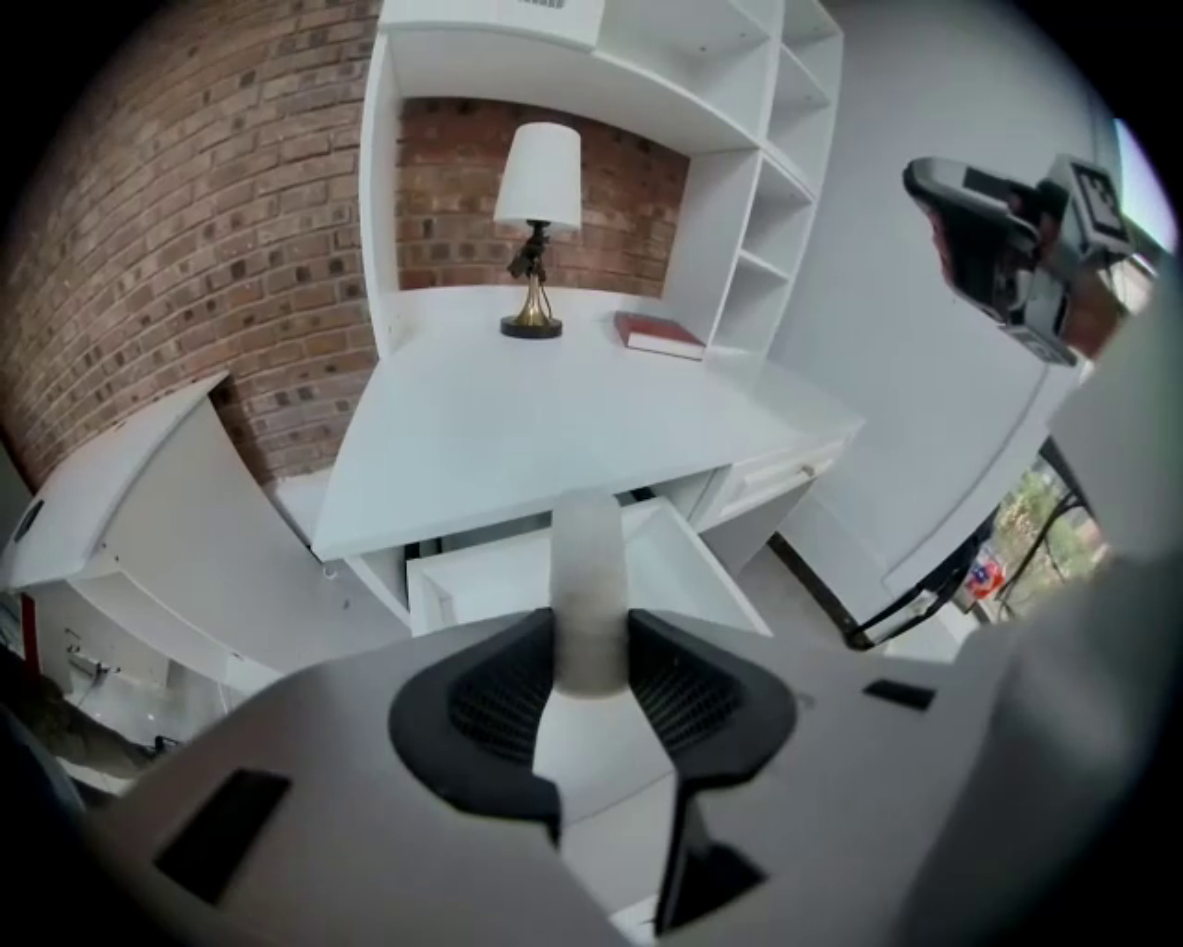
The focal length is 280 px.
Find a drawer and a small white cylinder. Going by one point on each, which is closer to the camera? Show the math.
Drawer: pixel (692, 574), depth ~ 35.3 cm
Small white cylinder: pixel (592, 585), depth ~ 11.0 cm
Compare the depths: 11.0 < 35.3
Closer to the camera: small white cylinder
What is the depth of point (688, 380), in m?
0.46
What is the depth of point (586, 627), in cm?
10.4
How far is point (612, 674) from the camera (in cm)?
10.0
